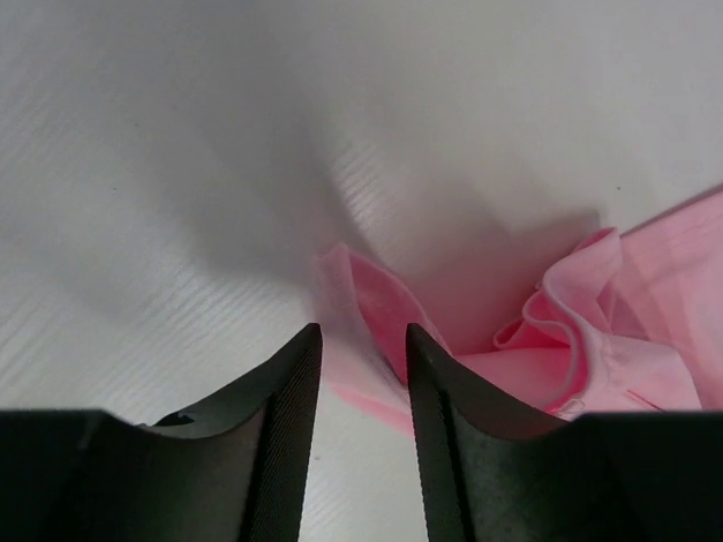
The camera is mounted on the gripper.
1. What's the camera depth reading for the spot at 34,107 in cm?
Approximately 11.4 cm.
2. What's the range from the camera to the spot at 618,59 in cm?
Estimated at 14.8 cm.
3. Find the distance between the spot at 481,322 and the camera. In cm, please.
Close to 18.7 cm.
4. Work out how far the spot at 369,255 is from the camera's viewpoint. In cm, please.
Approximately 15.9 cm.
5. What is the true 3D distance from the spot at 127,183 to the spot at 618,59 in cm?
Looks like 15.9 cm.
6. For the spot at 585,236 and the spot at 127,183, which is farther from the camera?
It's the spot at 585,236.
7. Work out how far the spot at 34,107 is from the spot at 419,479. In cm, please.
My estimate is 21.7 cm.
